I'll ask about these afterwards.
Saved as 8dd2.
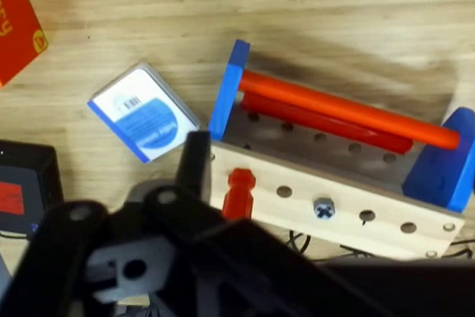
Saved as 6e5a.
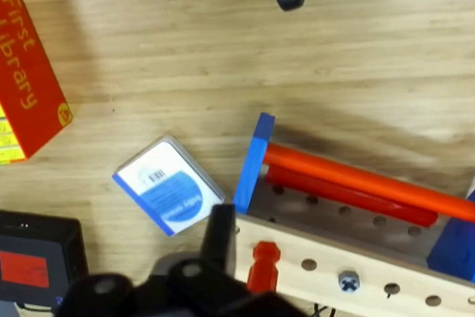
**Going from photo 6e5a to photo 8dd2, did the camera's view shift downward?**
Yes

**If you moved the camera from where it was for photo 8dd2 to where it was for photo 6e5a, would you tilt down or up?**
Up

